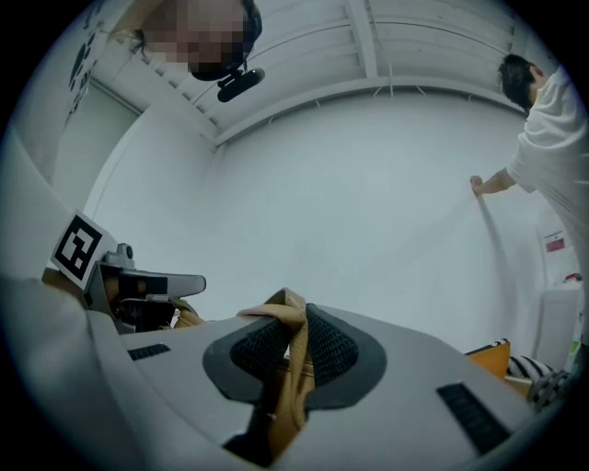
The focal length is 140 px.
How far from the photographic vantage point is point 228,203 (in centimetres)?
122.1

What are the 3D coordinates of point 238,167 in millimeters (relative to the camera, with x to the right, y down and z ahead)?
(-611, -732, 1335)

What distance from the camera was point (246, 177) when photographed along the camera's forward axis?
1237 millimetres

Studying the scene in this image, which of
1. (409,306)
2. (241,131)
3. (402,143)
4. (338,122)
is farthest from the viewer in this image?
(241,131)

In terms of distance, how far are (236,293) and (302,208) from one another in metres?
0.763

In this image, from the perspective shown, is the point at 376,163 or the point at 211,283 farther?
the point at 211,283

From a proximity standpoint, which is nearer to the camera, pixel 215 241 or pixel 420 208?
pixel 420 208

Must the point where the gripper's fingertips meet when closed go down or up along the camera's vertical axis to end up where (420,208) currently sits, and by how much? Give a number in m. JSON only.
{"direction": "up", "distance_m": 0.208}

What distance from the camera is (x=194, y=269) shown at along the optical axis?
3.853 ft

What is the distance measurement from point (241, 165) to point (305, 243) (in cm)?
113.8

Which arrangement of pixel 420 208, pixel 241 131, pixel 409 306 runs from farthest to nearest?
pixel 241 131 > pixel 420 208 > pixel 409 306

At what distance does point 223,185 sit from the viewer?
134.9 centimetres

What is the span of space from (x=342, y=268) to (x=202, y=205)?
5.102 feet

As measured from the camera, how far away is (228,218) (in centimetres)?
116.2

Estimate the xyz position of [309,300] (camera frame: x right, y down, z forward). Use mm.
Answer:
(75, 354, 726)

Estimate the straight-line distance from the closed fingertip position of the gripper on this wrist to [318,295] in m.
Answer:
0.681

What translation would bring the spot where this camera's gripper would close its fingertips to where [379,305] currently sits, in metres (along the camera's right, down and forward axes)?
(0.418, 0.289, 0.476)

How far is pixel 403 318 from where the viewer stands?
0.513 metres

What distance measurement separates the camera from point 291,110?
128.8 centimetres

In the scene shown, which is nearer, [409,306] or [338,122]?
[409,306]

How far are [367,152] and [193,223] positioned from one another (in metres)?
1.787

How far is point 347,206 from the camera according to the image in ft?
2.604

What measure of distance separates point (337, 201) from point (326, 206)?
0.252ft

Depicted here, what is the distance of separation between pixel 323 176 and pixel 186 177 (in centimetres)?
151.4

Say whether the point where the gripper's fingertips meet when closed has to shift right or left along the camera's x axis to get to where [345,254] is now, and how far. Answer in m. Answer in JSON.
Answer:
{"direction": "right", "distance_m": 0.276}

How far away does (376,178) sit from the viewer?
0.759 m

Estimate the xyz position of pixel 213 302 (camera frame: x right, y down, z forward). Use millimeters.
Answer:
(-671, 539, 978)
